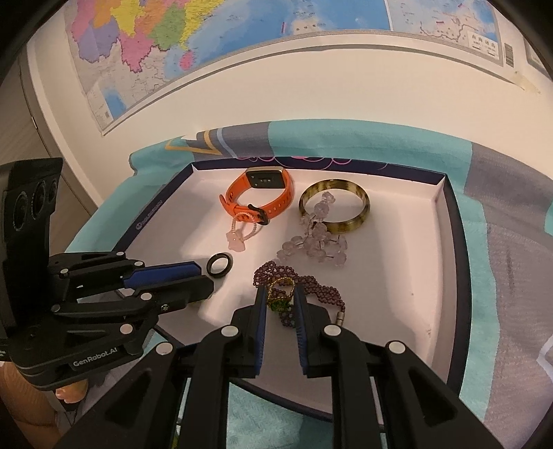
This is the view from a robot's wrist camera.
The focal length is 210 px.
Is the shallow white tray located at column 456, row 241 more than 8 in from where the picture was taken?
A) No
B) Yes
A) No
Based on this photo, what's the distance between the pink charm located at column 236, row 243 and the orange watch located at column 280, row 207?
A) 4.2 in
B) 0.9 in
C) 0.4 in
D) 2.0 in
D) 2.0 in
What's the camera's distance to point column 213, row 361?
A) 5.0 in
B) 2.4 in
B) 2.4 in
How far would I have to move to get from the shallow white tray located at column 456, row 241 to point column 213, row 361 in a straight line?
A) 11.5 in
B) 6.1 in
B) 6.1 in
